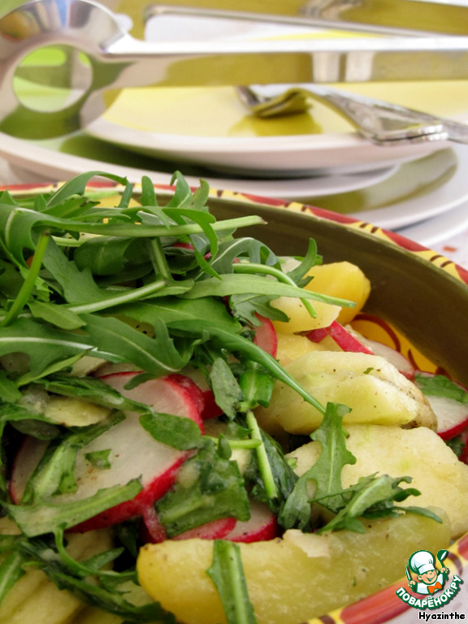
### Compare the depth of the arugula leaf located at (69, 510) and the boiled potato slice located at (348, 390); which is closer to the camera? Answer in a sentence.
The arugula leaf is nearer.

### What depth does the camera see pixel (9, 443) at (m)? Answer in a sentence.
Pixel (9, 443) sits about 0.240m away.

### What's the camera's distance to the arugula stem located at (159, 229) (m)? Tell me briefly.
About 0.254m.

### From where this photo was taken, how far away is pixel (144, 259) (m)? Tell me briefly.
About 0.264m.

